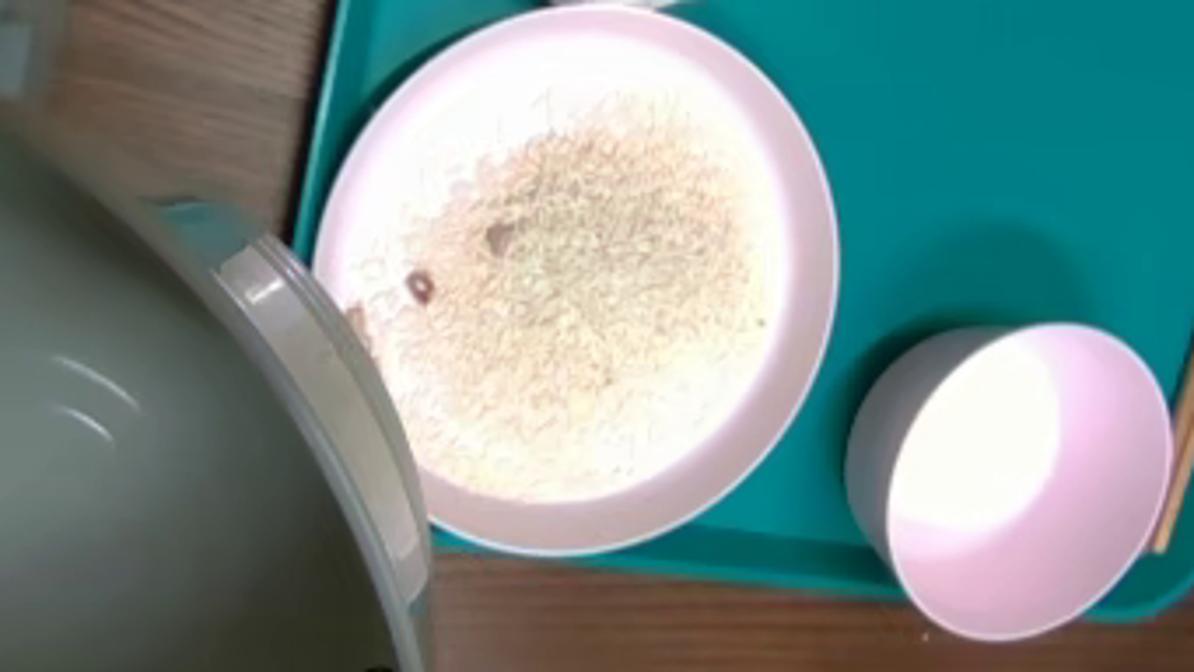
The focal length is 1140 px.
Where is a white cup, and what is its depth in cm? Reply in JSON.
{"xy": [1013, 432], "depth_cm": 44.9}
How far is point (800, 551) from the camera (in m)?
0.44
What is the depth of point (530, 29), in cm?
36.1
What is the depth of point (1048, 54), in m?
0.43
